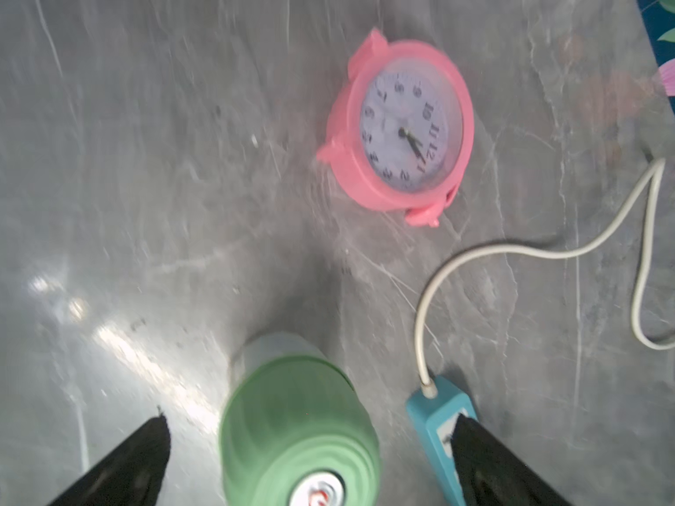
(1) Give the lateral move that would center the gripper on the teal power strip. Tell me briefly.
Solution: Just about 104 millimetres to the right.
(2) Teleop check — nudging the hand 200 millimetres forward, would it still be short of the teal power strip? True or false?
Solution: false
